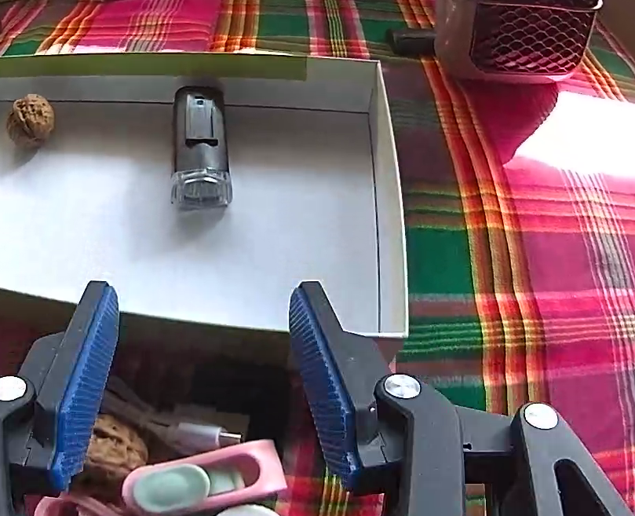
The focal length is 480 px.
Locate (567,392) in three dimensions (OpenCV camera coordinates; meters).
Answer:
(0.107, 0.059, 0.179)

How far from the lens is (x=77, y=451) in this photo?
0.075 metres

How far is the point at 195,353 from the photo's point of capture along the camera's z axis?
0.172 m

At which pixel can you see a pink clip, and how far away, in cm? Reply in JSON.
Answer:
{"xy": [203, 480], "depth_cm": 13.2}

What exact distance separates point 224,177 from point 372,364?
0.134m

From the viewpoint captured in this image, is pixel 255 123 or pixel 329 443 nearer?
pixel 329 443

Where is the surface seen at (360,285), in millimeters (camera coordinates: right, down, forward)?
(18, 11, 200)

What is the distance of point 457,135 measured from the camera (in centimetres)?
25.8

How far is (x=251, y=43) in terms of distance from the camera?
29.0 centimetres

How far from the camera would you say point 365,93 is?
244mm

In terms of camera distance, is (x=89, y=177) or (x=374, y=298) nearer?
(x=374, y=298)

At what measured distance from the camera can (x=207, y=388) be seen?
0.561ft

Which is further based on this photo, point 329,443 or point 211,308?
point 211,308

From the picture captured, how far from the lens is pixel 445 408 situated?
8.2cm

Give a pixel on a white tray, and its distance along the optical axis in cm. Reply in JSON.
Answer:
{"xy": [85, 228], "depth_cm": 20.1}

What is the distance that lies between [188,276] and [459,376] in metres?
0.117

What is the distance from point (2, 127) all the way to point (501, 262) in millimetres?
278

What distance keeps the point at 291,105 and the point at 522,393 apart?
0.600 feet

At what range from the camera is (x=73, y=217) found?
204 millimetres

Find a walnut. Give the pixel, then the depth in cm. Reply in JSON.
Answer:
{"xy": [31, 120], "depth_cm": 20.8}
